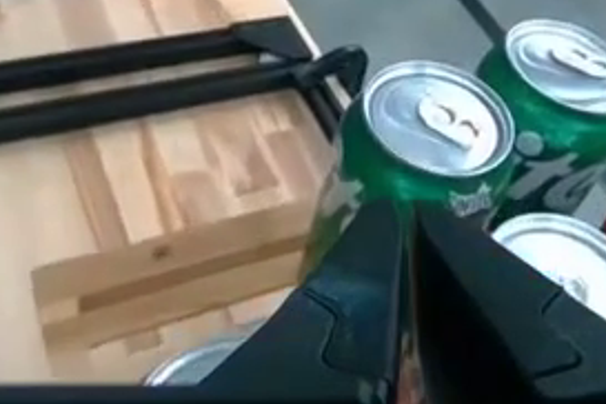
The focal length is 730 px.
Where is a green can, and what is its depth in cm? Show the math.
Position in the image: (427, 123)
Edges: (335, 158), (495, 204)
Apparent size = √((495 - 335)² + (204 - 158)²) = 166 px
Physical size ≈ 5.7 cm
Distance = focal length × physical size / apparent size = 730 × 5.7 / 166 = 25.1 cm
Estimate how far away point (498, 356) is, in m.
0.065
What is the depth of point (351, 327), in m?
0.067
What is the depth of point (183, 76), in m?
0.650
